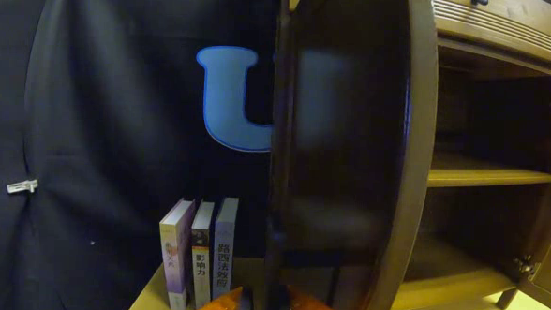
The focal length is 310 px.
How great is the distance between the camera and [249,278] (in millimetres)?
656

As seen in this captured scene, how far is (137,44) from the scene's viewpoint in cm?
70.2

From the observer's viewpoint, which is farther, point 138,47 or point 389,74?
point 138,47

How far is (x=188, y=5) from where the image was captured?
0.699 m

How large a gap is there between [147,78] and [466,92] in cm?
88.6

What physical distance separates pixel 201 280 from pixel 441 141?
70.7 cm

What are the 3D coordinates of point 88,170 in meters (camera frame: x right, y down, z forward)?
(-0.534, 0.056, 0.740)

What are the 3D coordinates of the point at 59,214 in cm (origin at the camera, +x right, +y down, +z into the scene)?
(-64.0, 20.7, 71.0)

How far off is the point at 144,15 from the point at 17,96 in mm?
434

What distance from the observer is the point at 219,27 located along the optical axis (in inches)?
28.24

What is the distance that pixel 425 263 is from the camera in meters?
0.626

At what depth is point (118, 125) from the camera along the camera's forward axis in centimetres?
73.7

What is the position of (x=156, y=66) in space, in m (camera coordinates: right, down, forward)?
(-0.317, -0.269, 0.721)

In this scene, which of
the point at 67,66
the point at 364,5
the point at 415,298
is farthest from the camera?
the point at 67,66

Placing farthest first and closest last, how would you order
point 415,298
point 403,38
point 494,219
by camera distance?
point 494,219 > point 415,298 > point 403,38

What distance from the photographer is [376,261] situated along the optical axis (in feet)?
0.327

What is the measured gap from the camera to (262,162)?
778 millimetres

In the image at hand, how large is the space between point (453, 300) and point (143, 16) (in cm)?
108.2

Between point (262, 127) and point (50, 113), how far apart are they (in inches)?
23.88

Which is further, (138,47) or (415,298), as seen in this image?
(138,47)

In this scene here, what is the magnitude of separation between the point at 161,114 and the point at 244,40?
1.022 feet

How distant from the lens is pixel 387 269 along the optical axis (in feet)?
0.315

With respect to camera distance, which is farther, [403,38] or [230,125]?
[230,125]
